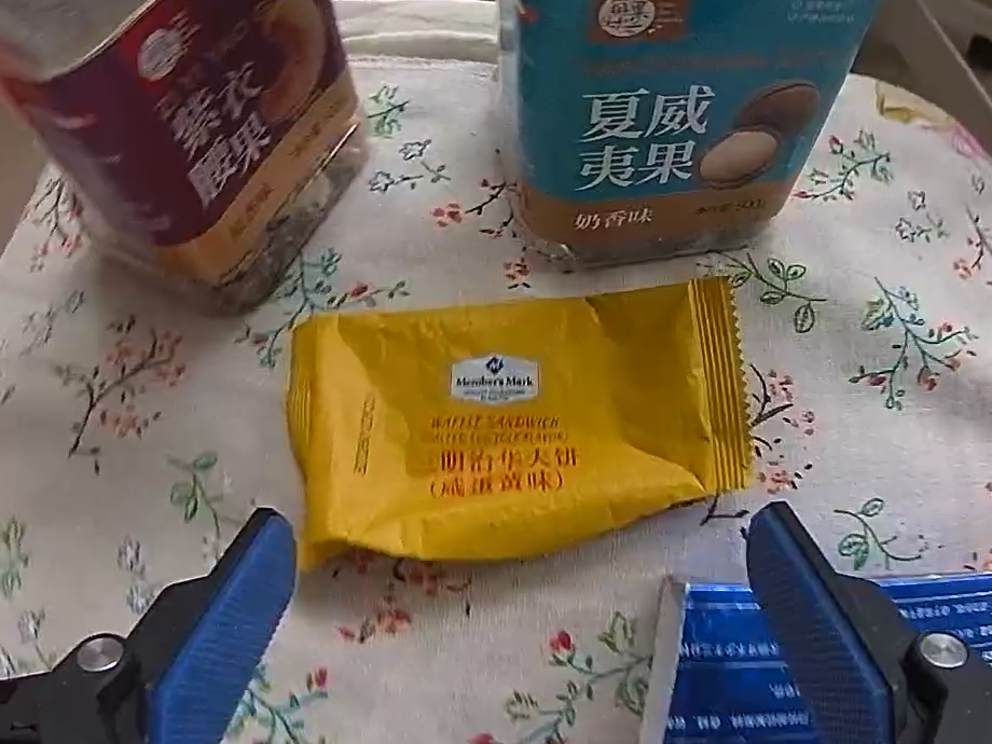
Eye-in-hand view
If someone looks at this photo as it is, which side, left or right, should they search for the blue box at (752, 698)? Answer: right
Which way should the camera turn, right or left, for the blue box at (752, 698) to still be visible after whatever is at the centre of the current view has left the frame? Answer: right
